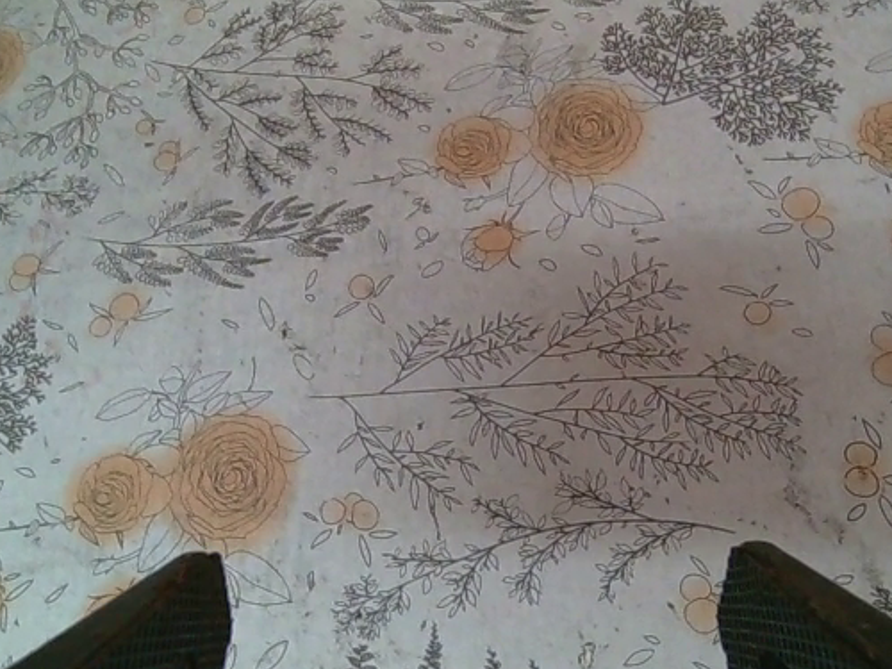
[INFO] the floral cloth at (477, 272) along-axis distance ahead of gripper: 6 in.
